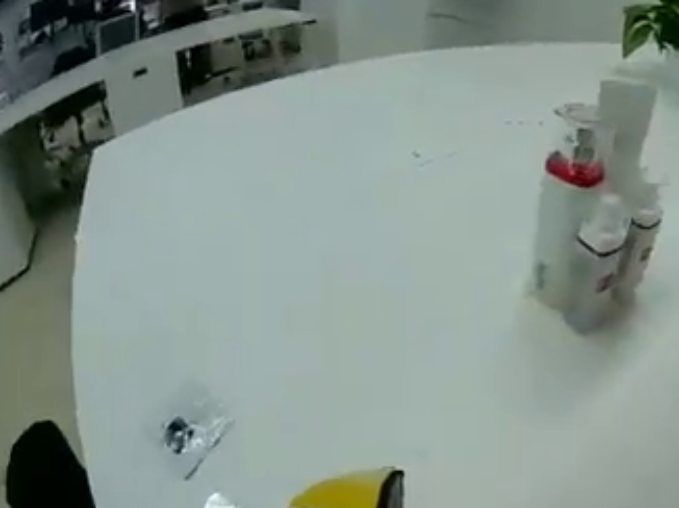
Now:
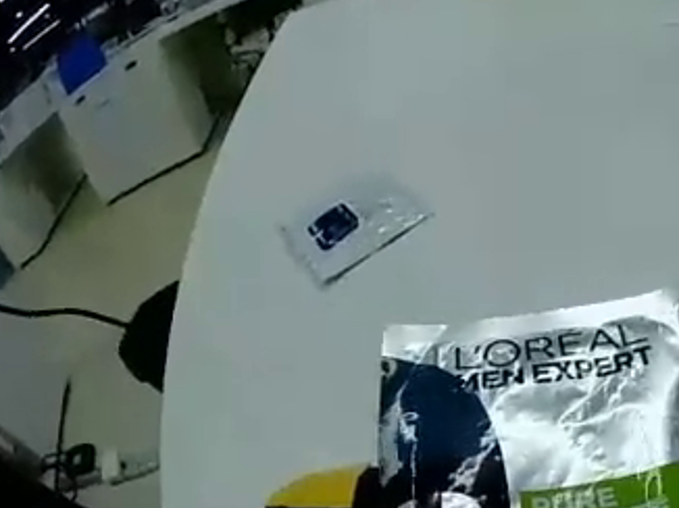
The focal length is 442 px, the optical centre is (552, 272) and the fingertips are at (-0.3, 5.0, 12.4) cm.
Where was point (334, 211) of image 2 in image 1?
[175, 422]
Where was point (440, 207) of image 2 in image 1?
[242, 408]
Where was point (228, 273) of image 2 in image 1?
[124, 471]
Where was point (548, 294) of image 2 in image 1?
[312, 467]
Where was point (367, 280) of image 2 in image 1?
[208, 475]
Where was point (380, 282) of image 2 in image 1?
[217, 476]
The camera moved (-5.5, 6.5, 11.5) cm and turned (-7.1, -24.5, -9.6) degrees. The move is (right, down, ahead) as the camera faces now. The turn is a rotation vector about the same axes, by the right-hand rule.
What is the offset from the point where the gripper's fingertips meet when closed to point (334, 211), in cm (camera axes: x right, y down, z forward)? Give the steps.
Match in image 1: (175, 422)
Lens distortion: too large to triangulate
Estimated depth ≈ 19.7 cm
Right of the camera ≈ -10.7 cm
Down from the camera ≈ -3.0 cm
Offset = (right, down, depth) - fingertips = (-10.7, -3.0, 19.7) - (-0.3, 5.0, 12.4) = (-10.4, -8.0, 7.3) cm
Between the fingers? no
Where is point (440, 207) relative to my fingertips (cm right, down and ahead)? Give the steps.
Match in image 1: (242, 408)
Lens distortion: too large to triangulate
Estimated depth ≈ 19.6 cm
Right of the camera ≈ -5.1 cm
Down from the camera ≈ -3.0 cm
Offset = (right, down, depth) - fingertips = (-5.1, -3.0, 19.6) - (-0.3, 5.0, 12.4) = (-4.8, -8.0, 7.2) cm
Between the fingers? no
